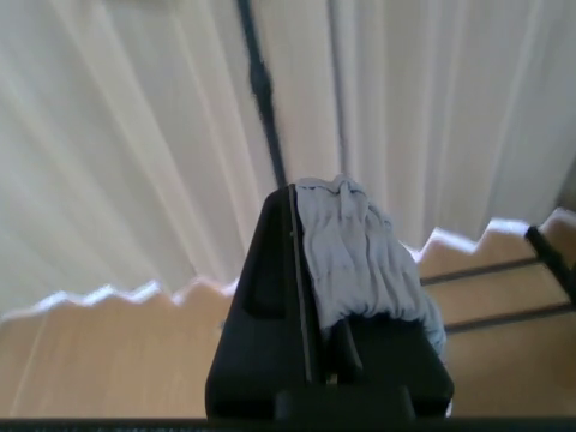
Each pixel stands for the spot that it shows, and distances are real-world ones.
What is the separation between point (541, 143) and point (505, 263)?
0.390 metres

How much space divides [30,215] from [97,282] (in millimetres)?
357

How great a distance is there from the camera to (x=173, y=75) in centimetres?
81.1

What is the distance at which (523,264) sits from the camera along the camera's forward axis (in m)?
1.236

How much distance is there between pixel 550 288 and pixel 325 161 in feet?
2.592

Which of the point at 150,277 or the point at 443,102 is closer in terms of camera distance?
the point at 443,102

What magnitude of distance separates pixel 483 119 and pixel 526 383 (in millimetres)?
693

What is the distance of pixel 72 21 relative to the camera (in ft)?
2.369

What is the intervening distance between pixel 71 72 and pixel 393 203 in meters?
0.900

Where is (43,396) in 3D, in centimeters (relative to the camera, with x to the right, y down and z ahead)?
(-77.6, 57.4, 120.1)

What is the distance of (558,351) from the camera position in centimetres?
106.4

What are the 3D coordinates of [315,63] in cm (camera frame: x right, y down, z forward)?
(5.6, -32.2, 81.9)

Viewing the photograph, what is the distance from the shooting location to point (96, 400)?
1168 mm

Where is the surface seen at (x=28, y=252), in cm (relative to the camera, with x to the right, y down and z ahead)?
(-80.0, 11.3, 116.6)

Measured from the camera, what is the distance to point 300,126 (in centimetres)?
95.8

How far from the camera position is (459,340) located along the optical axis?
1.120 m

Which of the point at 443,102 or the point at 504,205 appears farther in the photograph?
the point at 504,205

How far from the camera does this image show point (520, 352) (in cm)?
107.7

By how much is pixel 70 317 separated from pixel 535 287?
5.082 feet

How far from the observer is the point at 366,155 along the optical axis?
3.361ft

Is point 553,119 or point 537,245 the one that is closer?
point 553,119
